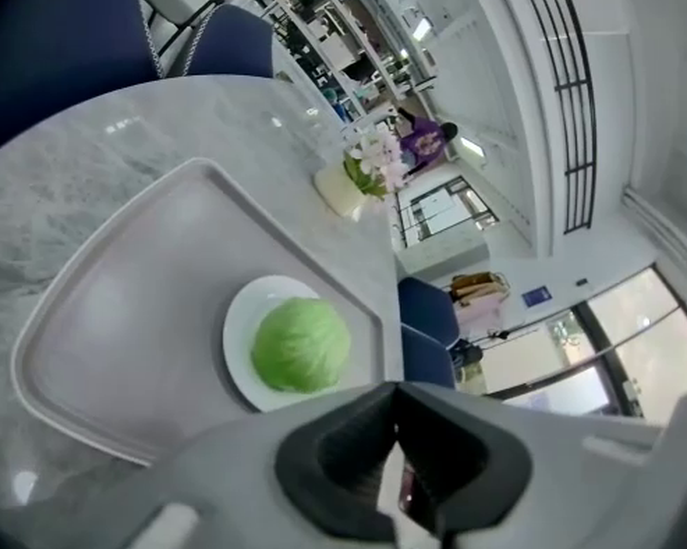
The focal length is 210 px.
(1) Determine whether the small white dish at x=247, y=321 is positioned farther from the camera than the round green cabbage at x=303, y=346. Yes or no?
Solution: Yes
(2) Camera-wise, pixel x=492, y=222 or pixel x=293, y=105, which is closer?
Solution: Pixel x=293, y=105, it seems.
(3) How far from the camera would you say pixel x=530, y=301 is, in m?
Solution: Its depth is about 2.75 m.
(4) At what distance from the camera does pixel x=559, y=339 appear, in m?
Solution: It's roughly 2.33 m from the lens.
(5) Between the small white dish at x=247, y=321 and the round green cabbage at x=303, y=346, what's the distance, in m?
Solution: Somewhere around 0.08 m.
